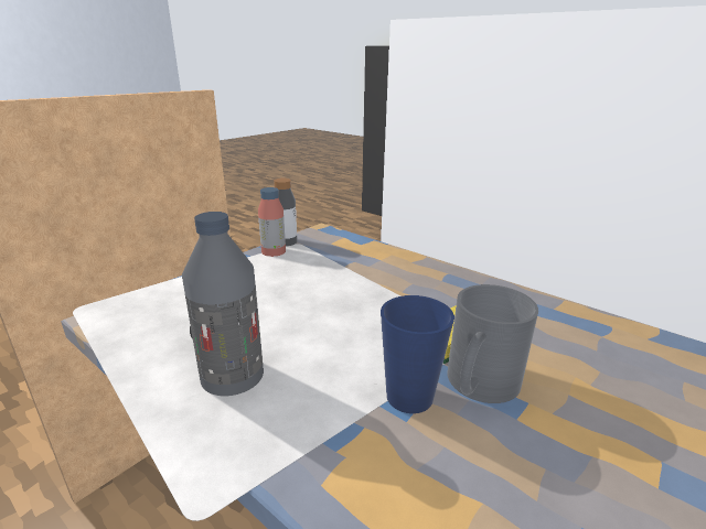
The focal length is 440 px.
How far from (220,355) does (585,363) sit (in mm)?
411

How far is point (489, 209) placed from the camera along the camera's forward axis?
3.056 feet

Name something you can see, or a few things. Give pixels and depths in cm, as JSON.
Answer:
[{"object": "cup", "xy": [414, 349], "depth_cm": 39.2}, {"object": "mug", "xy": [494, 341], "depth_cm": 41.8}, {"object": "bottle", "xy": [223, 310], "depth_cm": 41.1}]

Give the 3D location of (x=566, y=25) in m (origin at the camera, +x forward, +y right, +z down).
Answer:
(0.737, 0.359, -0.402)

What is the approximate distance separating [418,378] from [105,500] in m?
1.048

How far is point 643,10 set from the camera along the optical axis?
0.667m

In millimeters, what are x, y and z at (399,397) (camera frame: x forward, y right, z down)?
(428, 46, 130)

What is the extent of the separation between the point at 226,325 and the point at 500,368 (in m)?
0.270

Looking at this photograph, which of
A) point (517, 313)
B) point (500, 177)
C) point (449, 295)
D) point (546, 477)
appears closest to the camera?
point (546, 477)

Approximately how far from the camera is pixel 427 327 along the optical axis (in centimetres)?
44.7

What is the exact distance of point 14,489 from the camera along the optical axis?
1.092 m

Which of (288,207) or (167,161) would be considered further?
(167,161)

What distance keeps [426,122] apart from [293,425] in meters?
0.745

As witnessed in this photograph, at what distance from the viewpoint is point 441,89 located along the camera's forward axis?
0.912 m

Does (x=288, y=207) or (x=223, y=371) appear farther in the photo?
(x=288, y=207)

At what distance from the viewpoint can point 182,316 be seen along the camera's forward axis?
0.590 meters

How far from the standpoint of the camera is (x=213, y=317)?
1.355 ft

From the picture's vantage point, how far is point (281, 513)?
339mm
